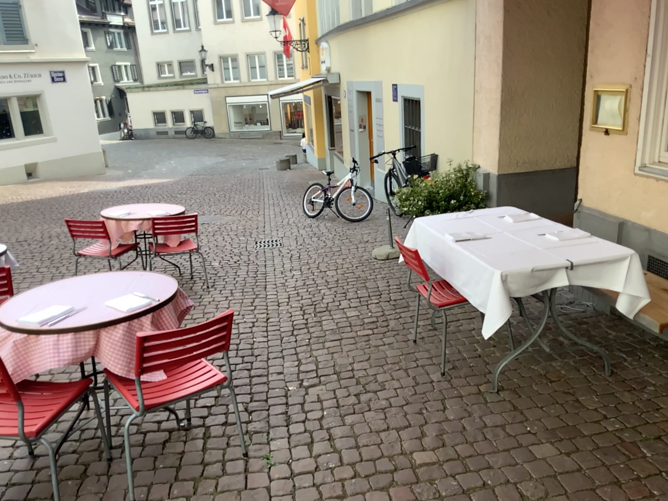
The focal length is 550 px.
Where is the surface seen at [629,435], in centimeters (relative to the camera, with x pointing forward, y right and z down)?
(248, 135, 83)

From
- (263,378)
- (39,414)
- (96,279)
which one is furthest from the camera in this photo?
(263,378)

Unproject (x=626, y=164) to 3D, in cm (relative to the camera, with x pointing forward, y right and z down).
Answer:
(365, 197, -57)

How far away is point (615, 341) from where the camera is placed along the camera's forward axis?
3.42 meters

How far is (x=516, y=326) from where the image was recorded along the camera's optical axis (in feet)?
11.2

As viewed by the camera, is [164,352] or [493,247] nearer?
[164,352]

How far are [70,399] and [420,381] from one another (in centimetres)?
183

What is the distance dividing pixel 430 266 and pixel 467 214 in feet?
1.80

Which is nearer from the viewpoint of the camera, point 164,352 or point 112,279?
point 164,352

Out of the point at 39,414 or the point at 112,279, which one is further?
the point at 112,279

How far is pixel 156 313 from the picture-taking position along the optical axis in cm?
260

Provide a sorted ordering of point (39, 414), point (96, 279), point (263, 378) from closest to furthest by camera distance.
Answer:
point (39, 414)
point (96, 279)
point (263, 378)

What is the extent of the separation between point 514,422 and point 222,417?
4.96ft

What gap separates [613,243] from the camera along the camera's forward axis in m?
3.57

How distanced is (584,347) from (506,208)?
3.66 feet

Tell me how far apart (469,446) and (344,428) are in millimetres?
623

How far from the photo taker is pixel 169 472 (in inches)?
98.0

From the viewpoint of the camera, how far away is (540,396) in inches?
114

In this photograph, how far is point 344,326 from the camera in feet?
13.8

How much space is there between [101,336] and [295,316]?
2.27 metres

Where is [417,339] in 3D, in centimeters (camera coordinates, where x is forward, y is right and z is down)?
(379, 61, 61)

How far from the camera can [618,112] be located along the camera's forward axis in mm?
3680

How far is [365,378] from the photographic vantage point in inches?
130
